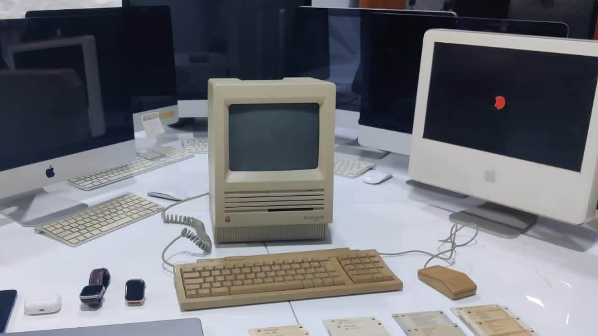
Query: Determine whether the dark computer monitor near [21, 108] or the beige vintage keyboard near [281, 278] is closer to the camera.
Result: The beige vintage keyboard is closer.
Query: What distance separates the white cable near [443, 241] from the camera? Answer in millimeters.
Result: Roughly 1552 millimeters.
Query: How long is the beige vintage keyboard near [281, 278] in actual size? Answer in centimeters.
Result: 39.1 centimeters.
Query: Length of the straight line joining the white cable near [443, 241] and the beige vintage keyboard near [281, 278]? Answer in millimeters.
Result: The distance is about 387 millimeters.
